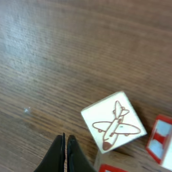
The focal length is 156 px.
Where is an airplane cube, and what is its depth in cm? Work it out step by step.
Pixel: (112, 121)
Opposite edges: (101, 99), (124, 144)
Size in the image = sqrt((124 - 101)**2 + (144 - 99)**2) = 51 px
Physical size ~ 3.0 cm
Distance from the camera = focal length * physical size / size in the image = 156 * 3.0 / 51 = 9.2 cm
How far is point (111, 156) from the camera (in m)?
0.113
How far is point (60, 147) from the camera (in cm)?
7.5
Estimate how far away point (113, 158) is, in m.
0.109
